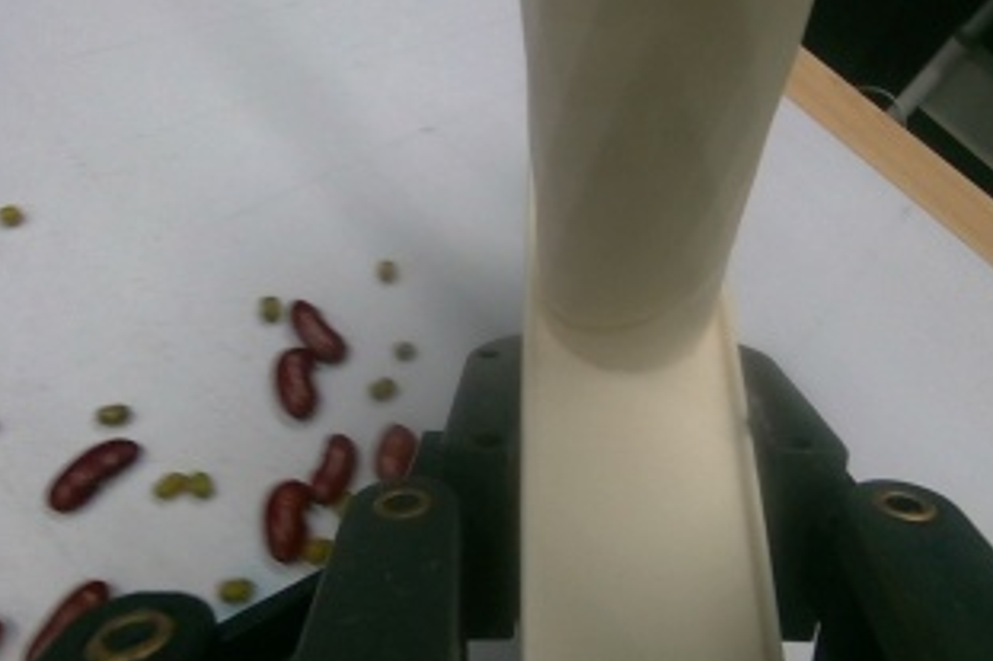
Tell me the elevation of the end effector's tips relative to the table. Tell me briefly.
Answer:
I'd estimate 0.043 metres.
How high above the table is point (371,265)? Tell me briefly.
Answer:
Its height is 0.000 metres.
